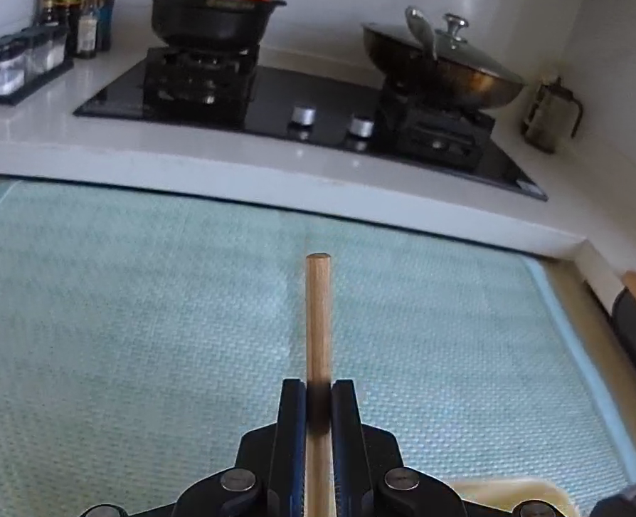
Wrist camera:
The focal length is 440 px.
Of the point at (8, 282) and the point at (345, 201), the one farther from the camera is the point at (345, 201).
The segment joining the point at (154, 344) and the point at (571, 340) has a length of 47.9 centimeters.
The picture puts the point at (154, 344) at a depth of 34.5 centimeters.
